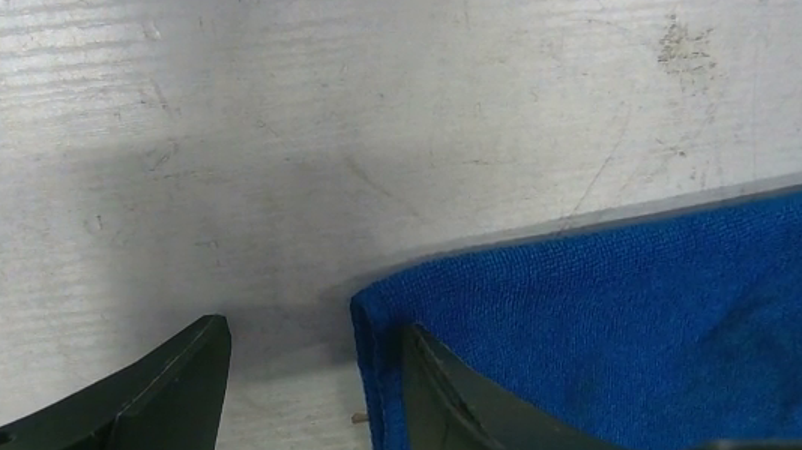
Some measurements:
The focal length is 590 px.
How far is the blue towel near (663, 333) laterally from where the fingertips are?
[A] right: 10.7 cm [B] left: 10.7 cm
[A] right: 10.7 cm
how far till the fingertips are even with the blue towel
1.9 cm
